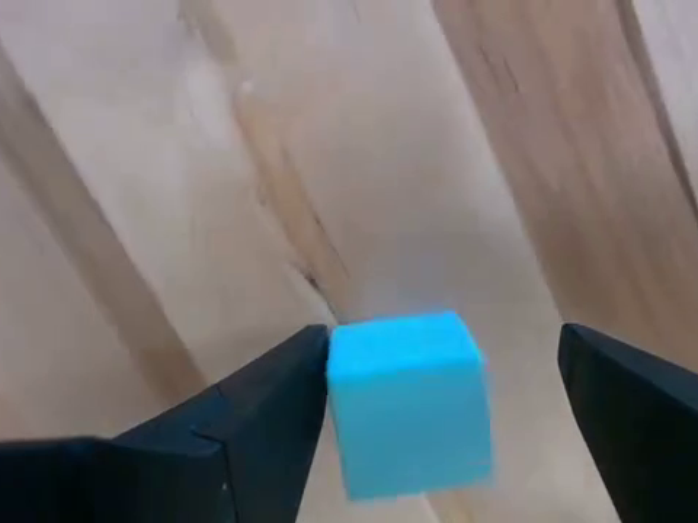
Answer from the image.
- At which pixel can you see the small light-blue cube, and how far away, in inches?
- (409, 400), 3.6 inches
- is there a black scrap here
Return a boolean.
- False
